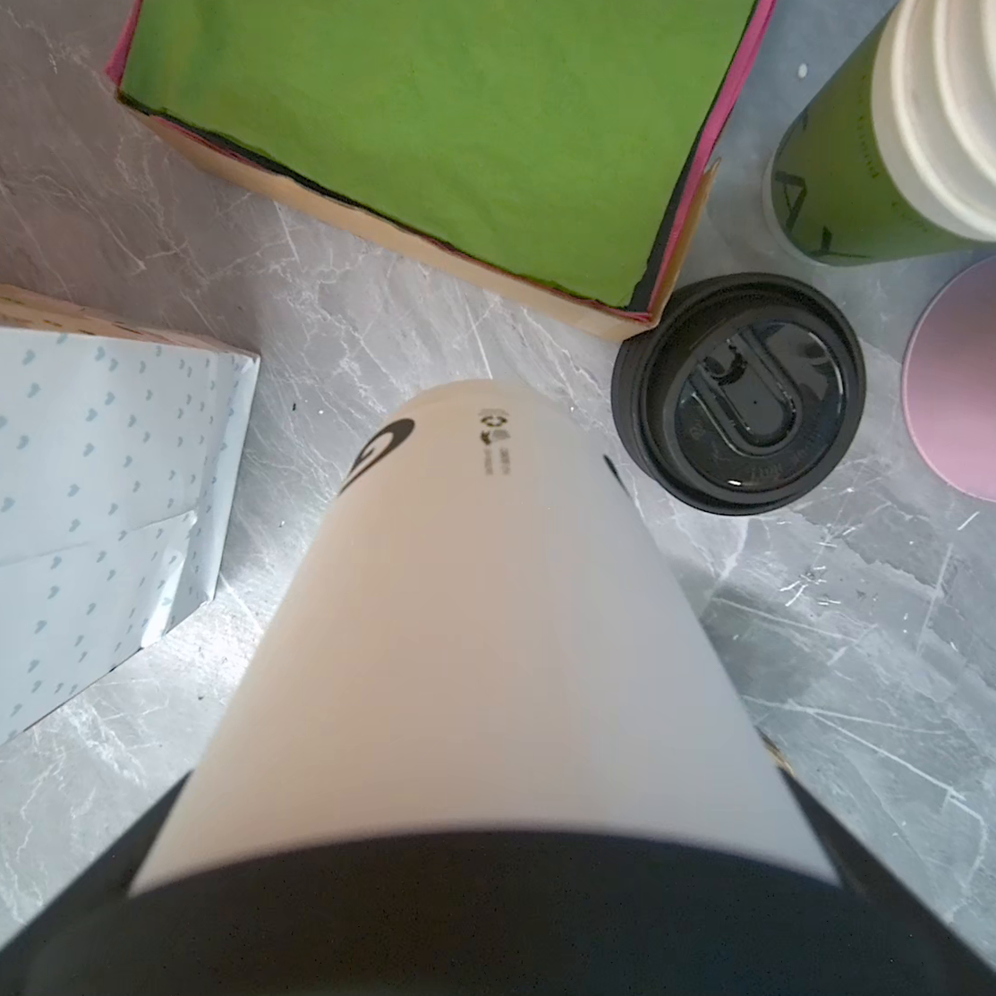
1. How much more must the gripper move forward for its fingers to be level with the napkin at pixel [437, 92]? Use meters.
Approximately 0.195 m.
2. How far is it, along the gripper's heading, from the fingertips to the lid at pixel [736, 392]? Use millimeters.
Around 148 mm to go.
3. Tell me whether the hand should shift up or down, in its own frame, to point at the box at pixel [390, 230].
Move the gripper up.
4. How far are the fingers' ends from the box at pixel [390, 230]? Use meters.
approx 0.187 m
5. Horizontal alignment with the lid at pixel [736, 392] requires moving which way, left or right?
Right, as far as I can tell.
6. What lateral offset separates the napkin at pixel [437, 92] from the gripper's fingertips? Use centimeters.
Something like 2.0 cm to the left.
